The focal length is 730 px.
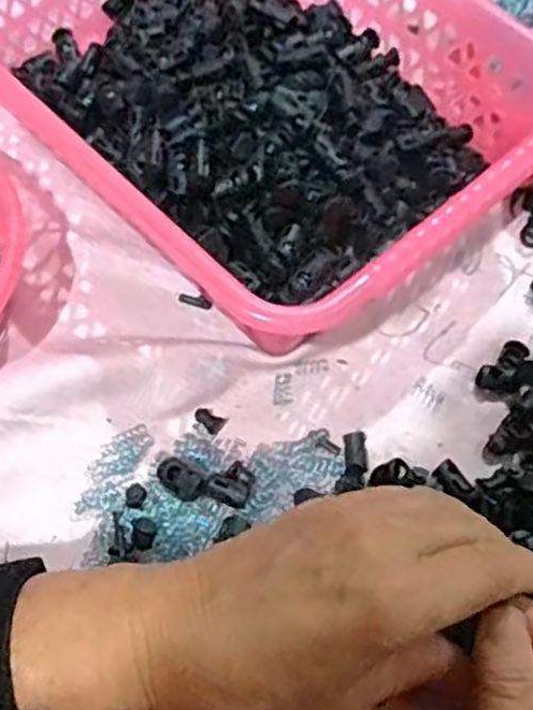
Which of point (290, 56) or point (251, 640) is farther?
point (290, 56)

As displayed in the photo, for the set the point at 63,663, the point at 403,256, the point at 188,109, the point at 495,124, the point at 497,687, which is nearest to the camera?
the point at 63,663

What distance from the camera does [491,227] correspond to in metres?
0.432

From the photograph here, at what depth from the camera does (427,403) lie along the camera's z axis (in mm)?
382

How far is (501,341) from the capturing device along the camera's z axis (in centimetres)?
40.1

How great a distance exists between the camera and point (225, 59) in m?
0.423

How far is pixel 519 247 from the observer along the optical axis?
1.429 ft

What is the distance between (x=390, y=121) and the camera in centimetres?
42.0

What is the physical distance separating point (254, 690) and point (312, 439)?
0.539 ft

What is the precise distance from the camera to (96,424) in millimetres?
362

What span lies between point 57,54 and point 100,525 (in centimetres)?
29.7

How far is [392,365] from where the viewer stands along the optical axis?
39.2cm

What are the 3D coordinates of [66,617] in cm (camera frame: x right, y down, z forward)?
(-6.5, 8.5, 22.1)

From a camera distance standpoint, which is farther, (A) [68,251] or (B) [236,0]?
(B) [236,0]

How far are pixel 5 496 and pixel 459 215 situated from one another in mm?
246

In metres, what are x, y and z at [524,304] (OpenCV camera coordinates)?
(0.136, -0.023, 0.415)

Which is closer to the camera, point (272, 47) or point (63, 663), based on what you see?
point (63, 663)

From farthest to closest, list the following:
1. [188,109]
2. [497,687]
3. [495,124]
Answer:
[495,124] → [188,109] → [497,687]

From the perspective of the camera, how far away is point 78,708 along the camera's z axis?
0.213 metres

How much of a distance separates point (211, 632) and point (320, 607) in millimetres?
36

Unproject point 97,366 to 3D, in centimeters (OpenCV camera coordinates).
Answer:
(-8.5, 0.7, 36.4)

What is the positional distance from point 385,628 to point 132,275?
0.830 ft

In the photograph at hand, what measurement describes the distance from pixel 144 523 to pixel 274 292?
0.122m
